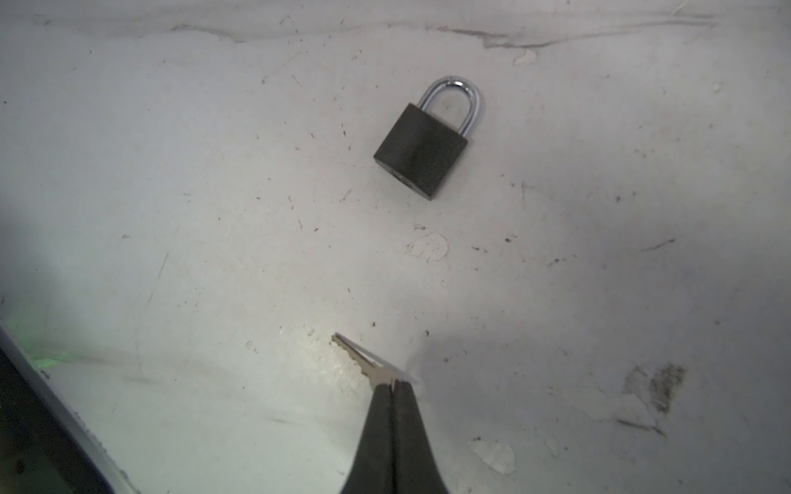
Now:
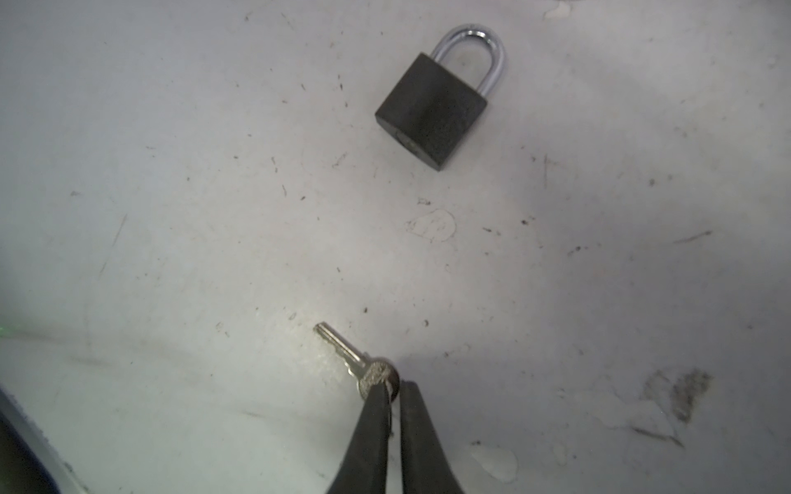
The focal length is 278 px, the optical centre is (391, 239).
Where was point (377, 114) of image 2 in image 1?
[375, 156]
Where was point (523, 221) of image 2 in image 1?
[506, 239]
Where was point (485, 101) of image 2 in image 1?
[465, 140]
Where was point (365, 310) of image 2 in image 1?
[373, 324]
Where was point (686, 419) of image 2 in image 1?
[665, 410]
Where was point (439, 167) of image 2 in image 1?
[430, 197]
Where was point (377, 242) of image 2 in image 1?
[381, 264]
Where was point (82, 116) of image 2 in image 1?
[130, 171]
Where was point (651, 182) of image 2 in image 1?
[618, 198]
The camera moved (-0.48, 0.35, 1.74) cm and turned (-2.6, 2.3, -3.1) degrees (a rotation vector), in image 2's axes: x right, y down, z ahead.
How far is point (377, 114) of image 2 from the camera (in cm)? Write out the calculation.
In image 1: (375, 156)
Lens distortion: small
With the camera's turn undone = (375, 156) rotated by (2.6, -2.3, 3.1) degrees = (368, 141)
Parallax in y = 141 - 114 = 27 px
Pixels from centre = 141 - 239 = -98 px
Depth = (focal length * move down - pixels from centre * move ahead) / parallax = (278 * 0.35 - (-98) * 1.74) / 27 = (97.3 - (-170.52)) / 27 = 267.82 / 27 = 9.9 cm
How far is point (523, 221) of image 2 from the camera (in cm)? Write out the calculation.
In image 1: (506, 239)
Lens distortion: small
With the camera's turn undone = (506, 239) rotated by (2.6, -2.3, 3.1) degrees = (493, 232)
Parallax in x = 493 - 523 = -30 px
Pixels from centre = 493 - 391 = 102 px
Depth = (focal length * move right - pixels from centre * move ahead) / parallax = (278 * (-0.48) - 102 * 1.74) / (-30) = (-133.44 - 177.48) / (-30) = -310.92 / (-30) = 10.4 cm
